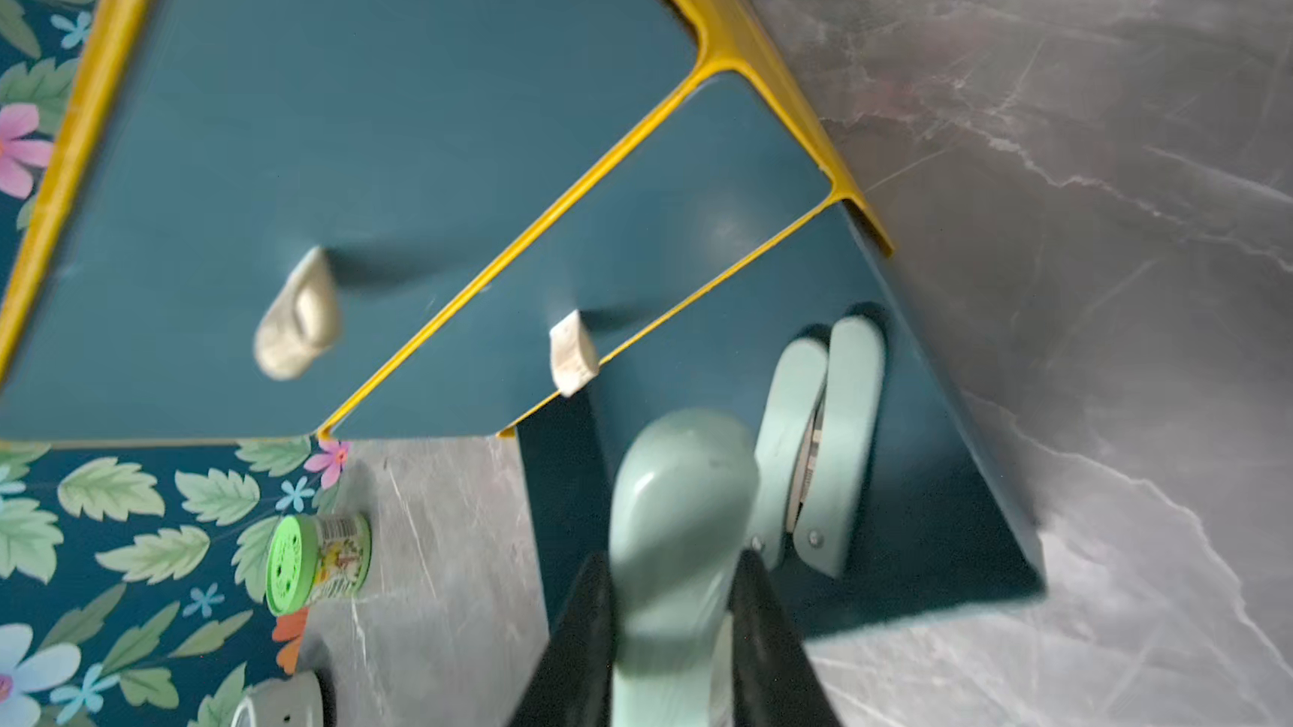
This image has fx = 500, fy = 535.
Query: How long would the green-lidded jar be if I held it up to a ruler?
Result: ~8 centimeters.
Query: How much distance separates the camera from the green-lidded jar?
Result: ~40 centimeters.
